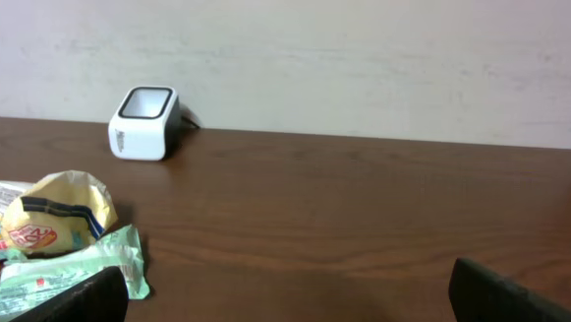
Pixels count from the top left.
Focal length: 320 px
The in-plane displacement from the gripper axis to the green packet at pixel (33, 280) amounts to 0.202m left and 0.113m down.
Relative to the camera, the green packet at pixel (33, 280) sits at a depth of 0.257m.
